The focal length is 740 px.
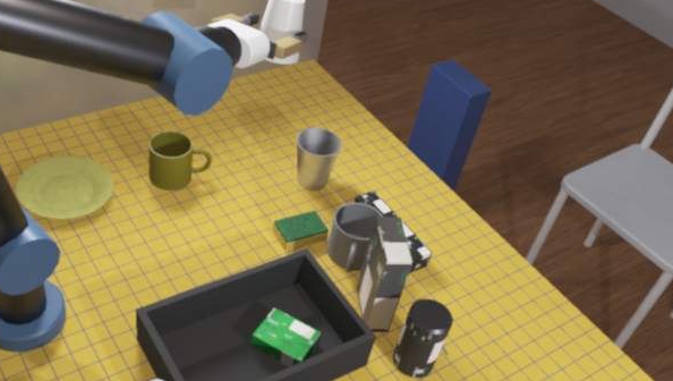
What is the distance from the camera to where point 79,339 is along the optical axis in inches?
43.42

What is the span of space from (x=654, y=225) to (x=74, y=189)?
163.3 cm

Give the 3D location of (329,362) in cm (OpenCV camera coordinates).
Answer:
(-1.1, 25.2, 107.7)

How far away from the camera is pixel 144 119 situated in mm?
1522

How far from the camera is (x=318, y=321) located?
47.41 inches

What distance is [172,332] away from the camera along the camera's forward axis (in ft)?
3.733

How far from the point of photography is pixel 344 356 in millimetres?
1094

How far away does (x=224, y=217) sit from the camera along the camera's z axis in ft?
4.430

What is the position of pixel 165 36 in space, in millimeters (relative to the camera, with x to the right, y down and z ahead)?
(-207, -186, 898)

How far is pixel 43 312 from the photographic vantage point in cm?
108.6

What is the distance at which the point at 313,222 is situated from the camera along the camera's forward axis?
4.391 feet

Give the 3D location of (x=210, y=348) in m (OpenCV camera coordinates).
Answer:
(-0.195, 0.244, 1.128)

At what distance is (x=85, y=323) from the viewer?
3.694 ft
